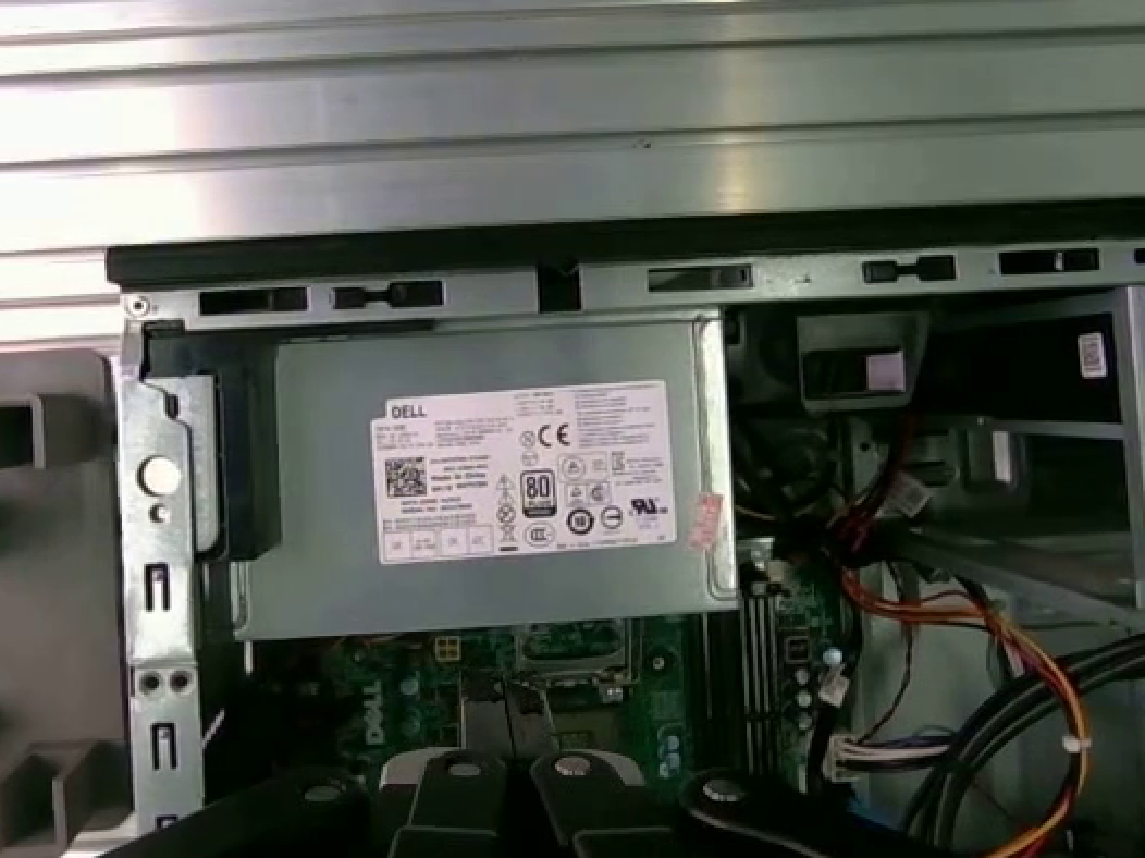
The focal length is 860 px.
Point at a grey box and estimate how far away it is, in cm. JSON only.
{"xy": [325, 584], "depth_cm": 22.0}
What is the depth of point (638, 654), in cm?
35.8
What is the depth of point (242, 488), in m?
0.211
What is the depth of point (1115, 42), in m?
0.392
